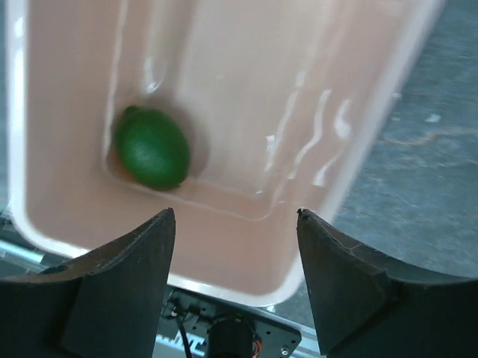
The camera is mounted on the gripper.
How far should the hand move laterally to line up with the green lime at column 150, row 142? Tell me briefly.
Around 0.080 m to the left.
What's the range from the camera to the green lime at column 150, row 142? Answer in a sentence.
The green lime at column 150, row 142 sits about 0.272 m away.
